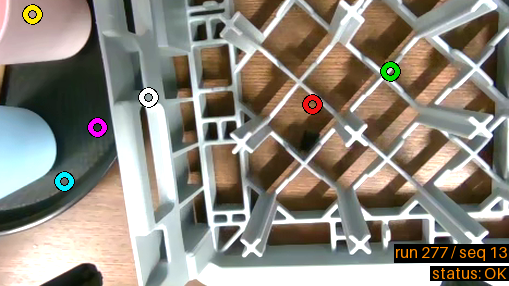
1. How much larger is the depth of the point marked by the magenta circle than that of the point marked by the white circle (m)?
0.09 meters
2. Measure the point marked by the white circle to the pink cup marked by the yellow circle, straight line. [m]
0.08 meters
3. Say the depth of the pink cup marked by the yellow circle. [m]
0.20 meters
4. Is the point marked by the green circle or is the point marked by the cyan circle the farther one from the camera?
the point marked by the cyan circle
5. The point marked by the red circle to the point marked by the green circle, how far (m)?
0.06 meters
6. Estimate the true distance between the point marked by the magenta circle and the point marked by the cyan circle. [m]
0.05 meters
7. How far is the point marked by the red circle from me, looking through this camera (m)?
0.25 meters
